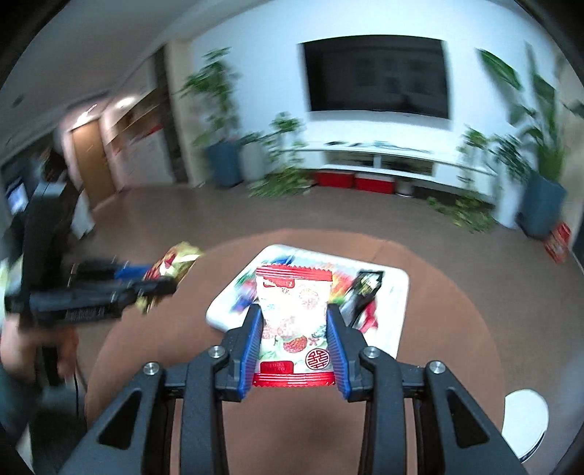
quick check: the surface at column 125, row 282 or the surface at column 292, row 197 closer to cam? surface at column 125, row 282
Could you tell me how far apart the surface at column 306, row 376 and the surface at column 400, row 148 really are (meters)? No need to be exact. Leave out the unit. 1.9
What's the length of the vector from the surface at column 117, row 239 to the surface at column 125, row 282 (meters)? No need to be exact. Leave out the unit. 2.4
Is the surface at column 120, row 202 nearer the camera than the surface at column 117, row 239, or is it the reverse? surface at column 117, row 239
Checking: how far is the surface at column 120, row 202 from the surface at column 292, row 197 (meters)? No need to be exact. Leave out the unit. 3.2
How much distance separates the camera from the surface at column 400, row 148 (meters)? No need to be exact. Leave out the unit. 1.5
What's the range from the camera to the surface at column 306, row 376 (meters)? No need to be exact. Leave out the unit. 0.1
